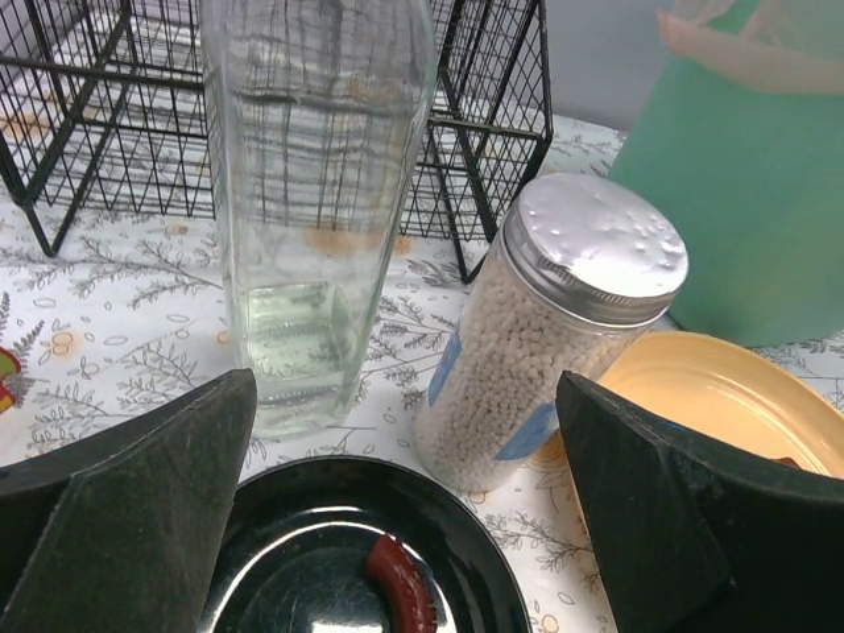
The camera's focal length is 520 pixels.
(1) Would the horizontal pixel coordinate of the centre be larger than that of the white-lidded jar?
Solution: No
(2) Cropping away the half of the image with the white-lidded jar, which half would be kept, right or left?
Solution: Left
